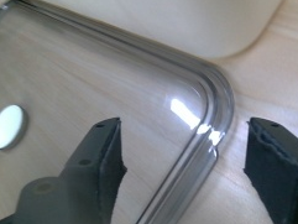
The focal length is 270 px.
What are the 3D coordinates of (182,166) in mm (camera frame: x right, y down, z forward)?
(16, 27, 130)

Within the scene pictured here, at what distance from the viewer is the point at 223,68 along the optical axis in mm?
140

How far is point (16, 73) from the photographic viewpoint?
24.4cm

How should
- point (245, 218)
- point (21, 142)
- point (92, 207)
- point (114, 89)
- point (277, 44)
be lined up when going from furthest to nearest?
point (21, 142) > point (114, 89) > point (277, 44) > point (245, 218) > point (92, 207)

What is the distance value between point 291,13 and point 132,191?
12.2 centimetres

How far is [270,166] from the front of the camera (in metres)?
0.078

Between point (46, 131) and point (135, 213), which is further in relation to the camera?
point (46, 131)

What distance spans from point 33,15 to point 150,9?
0.192 metres

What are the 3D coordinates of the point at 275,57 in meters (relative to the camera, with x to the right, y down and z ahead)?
(0.061, -0.026, 0.128)

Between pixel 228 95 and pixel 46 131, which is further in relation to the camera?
pixel 46 131

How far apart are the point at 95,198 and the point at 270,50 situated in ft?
0.361

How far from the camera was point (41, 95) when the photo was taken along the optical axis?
213mm

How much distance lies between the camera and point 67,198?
6.4 centimetres

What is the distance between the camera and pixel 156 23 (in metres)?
0.136

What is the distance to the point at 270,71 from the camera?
5.01 inches

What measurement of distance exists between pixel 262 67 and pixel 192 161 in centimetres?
5.8

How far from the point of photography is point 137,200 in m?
0.136

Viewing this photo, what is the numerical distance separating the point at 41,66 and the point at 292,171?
8.35 inches

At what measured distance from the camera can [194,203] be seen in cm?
12.1

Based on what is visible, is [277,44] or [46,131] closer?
[277,44]

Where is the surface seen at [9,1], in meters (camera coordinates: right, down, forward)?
(-0.157, -0.124, 0.313)

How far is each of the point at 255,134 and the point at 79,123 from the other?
0.122 meters

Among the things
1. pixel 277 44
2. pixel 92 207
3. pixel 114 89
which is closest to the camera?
pixel 92 207
